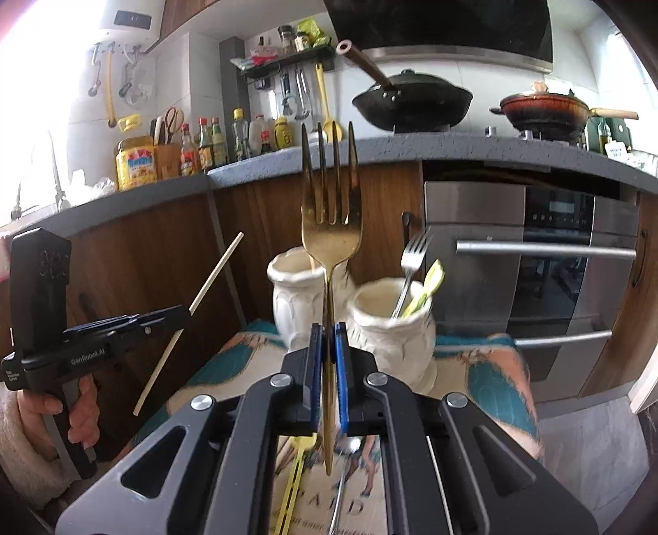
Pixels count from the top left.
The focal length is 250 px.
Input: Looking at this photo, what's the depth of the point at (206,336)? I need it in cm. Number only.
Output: 54.4
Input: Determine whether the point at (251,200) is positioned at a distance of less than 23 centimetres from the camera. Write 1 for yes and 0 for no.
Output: 0
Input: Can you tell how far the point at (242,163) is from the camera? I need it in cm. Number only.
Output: 46.7
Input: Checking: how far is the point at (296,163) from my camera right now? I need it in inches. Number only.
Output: 17.0
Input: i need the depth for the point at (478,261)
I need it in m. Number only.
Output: 0.417
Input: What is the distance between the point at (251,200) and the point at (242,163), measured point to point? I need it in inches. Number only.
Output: 3.4
